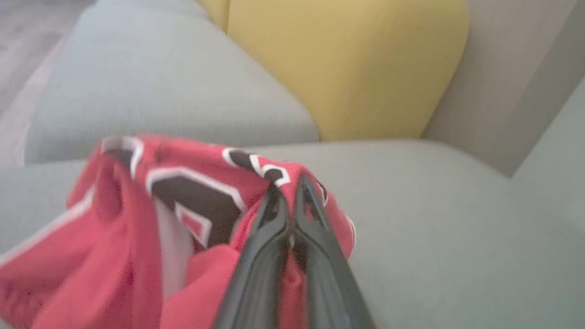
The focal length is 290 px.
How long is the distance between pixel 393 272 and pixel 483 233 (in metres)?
0.179

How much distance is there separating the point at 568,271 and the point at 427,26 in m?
0.496

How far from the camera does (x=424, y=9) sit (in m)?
0.576

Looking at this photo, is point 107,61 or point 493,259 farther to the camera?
point 107,61

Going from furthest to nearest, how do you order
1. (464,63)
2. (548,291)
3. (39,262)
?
(464,63), (548,291), (39,262)

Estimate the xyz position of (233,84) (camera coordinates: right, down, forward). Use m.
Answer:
(-0.139, -0.189, 0.669)

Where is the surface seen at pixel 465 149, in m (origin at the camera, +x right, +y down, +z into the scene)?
(0.441, -0.039, 0.730)

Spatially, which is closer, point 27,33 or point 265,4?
point 265,4

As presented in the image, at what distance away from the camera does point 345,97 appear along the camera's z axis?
661 millimetres

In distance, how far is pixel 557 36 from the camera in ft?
1.806

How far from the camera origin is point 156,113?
0.510m

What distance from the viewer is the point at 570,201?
2.415ft

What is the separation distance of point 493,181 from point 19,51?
213.9cm

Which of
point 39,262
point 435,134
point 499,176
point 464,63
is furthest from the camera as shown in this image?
point 435,134

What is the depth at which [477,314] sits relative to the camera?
0.266 meters

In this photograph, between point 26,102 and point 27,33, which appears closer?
point 26,102

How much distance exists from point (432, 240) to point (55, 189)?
0.411 metres

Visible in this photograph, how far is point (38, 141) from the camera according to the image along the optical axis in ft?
1.435

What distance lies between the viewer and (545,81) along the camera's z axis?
625 millimetres

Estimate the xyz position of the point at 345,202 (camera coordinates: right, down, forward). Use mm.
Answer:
(65, 47, 354)

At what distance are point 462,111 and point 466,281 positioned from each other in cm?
57.1

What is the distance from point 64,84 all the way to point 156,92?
0.569 ft

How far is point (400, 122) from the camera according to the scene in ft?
2.391
